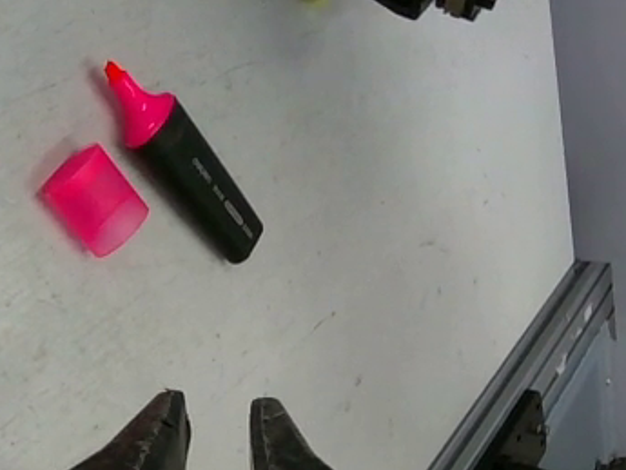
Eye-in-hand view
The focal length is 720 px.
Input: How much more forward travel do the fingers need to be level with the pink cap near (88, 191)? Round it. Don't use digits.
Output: Eleven centimetres
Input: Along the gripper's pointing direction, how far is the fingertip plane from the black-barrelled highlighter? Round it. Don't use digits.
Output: Fourteen centimetres
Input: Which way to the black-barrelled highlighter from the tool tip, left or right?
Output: Left
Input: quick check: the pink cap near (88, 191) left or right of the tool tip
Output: Left
